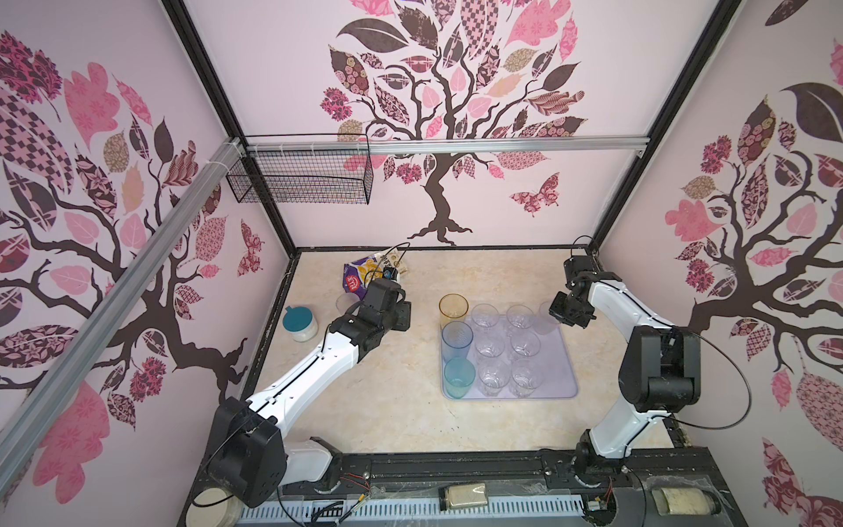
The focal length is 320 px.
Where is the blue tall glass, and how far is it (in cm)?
(454, 344), 81.7 cm
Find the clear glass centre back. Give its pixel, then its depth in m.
(527, 379), 0.893 m
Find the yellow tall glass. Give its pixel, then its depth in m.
(455, 308), 0.905 m
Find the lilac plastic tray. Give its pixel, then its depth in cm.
(504, 356), 94.9 cm
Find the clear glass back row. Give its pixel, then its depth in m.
(522, 348), 0.956 m
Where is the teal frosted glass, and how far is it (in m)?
(459, 373), 0.897 m
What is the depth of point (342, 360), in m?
0.529
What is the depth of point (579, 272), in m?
0.719
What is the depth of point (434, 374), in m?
0.916
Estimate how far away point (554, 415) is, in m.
0.844
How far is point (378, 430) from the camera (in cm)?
82.7
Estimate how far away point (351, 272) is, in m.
1.153
